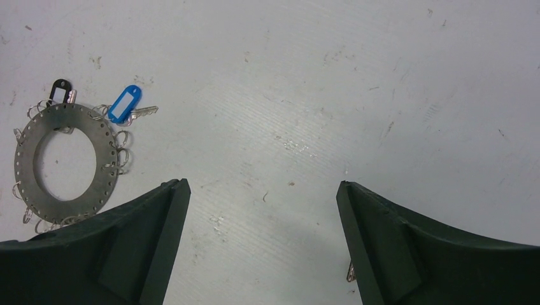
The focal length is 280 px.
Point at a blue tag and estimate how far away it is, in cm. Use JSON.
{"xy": [126, 101], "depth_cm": 30.6}
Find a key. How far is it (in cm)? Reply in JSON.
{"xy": [149, 110], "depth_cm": 30.2}
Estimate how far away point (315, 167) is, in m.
0.255
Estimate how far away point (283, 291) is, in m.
0.252
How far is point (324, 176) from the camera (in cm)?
25.3
